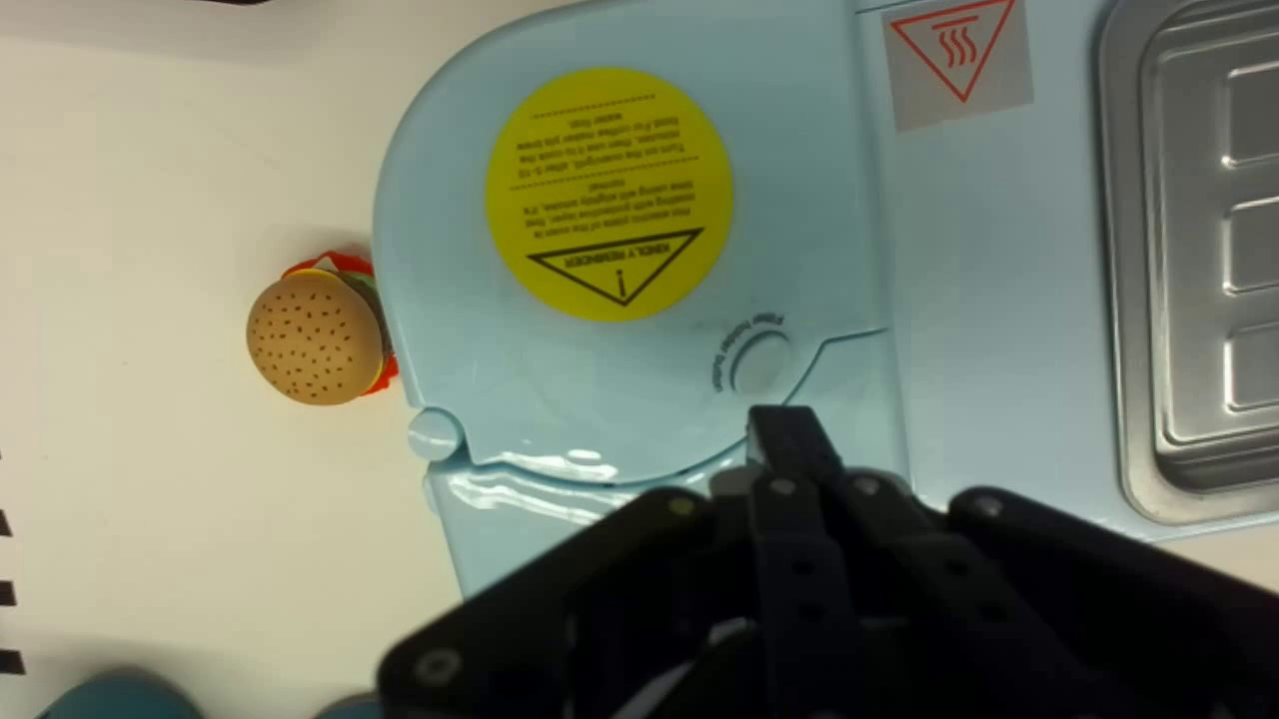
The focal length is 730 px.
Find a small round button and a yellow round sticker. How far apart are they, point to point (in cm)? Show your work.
Small round button: pixel (761, 360), depth ~ 19.9 cm
Yellow round sticker: pixel (611, 176), depth ~ 19.0 cm
Offset across the image ~ 6.3 cm
Depth offset = 19.9 - 19.0 = 0.9 cm
Distance = sqrt(offset across the image**2 + depth offset**2) = sqrt(6.3**2 + 0.9**2) = 6.4 cm
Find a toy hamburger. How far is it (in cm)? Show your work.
Position in the image: (322, 356)
Opposite edges: (298, 264), (334, 403)
Apparent size = sqrt((334 - 298)**2 + (403 - 264)**2) = 144 px
Physical size ~ 7.1 cm
Depth = focal length * physical size / apparent size = 730 * 7.1 / 144 = 36.0 cm
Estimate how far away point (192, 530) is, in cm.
44.3
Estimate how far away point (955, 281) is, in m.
0.196
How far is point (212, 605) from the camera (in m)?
0.455
